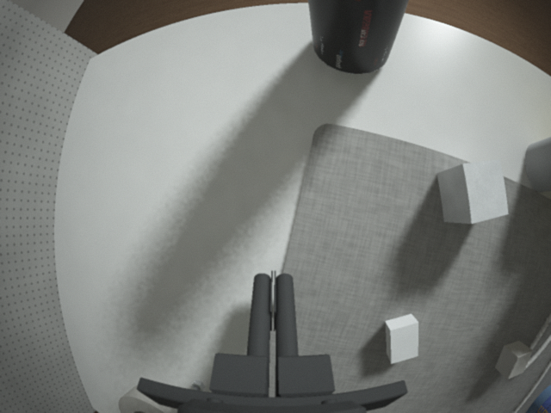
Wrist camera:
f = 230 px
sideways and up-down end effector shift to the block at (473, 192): 0.098 metres right, 0.060 metres up
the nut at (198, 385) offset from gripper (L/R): 0.060 metres left
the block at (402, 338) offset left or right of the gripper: 0.074 metres right
